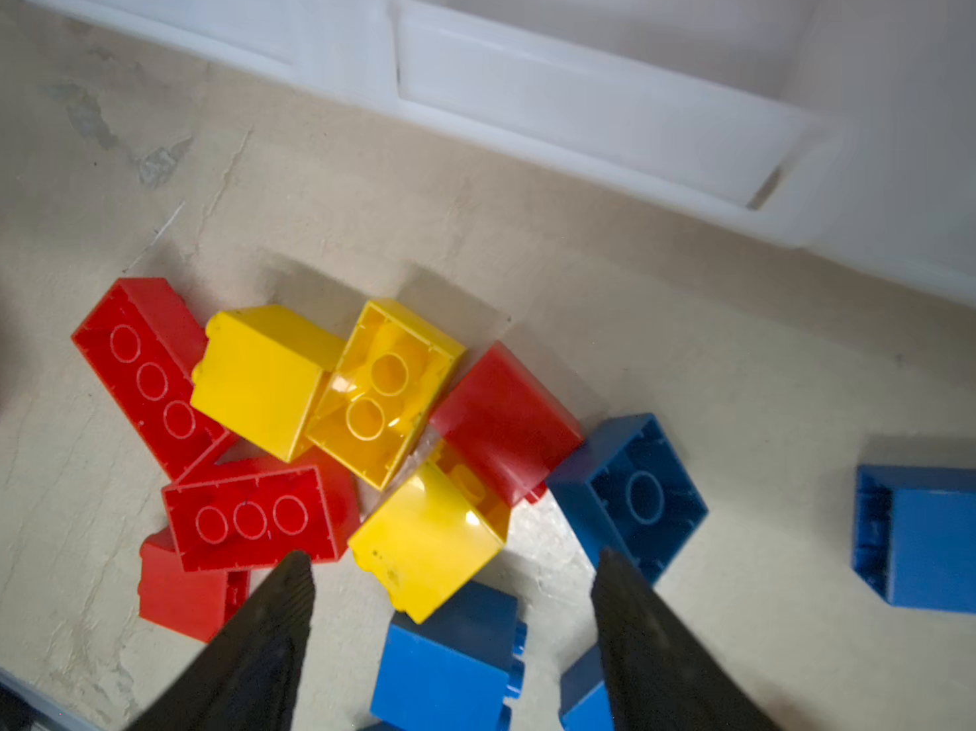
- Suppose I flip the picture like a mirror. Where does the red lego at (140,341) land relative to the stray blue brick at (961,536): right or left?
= right
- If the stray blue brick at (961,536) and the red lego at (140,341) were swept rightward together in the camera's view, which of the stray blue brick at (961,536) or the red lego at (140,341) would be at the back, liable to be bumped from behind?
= the red lego
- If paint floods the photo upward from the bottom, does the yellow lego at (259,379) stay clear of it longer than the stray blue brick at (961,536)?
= yes
